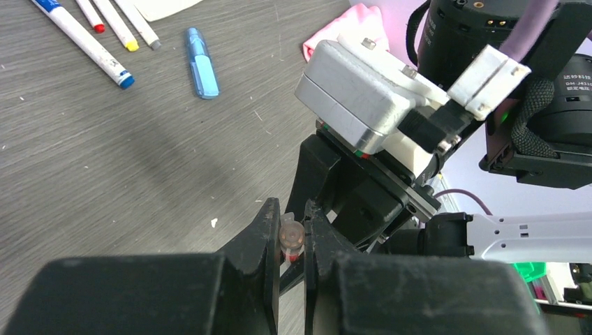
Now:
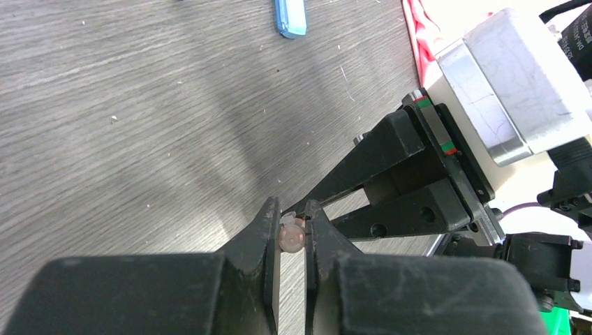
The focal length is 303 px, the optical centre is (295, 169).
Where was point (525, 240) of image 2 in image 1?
[436, 221]
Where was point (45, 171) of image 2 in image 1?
[44, 204]
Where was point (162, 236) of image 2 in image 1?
[125, 241]
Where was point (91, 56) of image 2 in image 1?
[69, 132]
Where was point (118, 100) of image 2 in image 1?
[88, 156]
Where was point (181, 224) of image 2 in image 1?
[138, 232]
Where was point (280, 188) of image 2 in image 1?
[214, 203]
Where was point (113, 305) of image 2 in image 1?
on the gripper
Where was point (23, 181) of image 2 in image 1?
[32, 211]
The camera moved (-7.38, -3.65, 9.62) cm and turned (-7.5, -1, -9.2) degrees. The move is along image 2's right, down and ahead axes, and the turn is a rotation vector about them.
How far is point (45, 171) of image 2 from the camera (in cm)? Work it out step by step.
In image 1: (44, 204)
Lens distortion: small
Without the rotation = (44, 204) rotated by (7.5, 1, 9.2) degrees = (53, 125)
Shift in y = 125 − 171 = -46 px
Pixels from centre = 125 − 169 = -44 px
Depth = (focal length × move down − pixels from centre × move ahead) / shift = (303 × (-3.65) − (-44) × 9.62) / (-46) = (-1105.95 − (-423.28)) / (-46) = -682.67 / (-46) = 14.8 cm
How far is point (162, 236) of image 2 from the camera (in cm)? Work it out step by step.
In image 1: (125, 241)
Lens distortion: small
Without the rotation = (125, 241) rotated by (7.5, 1, 9.2) degrees = (129, 173)
Shift in y = 173 − 236 = -63 px
Pixels from centre = 173 − 169 = 4 px
Depth = (focal length × move down − pixels from centre × move ahead) / shift = (303 × (-3.65) − 4 × 9.62) / (-63) = (-1105.95 − 38.48) / (-63) = -1144.43 / (-63) = 18.2 cm
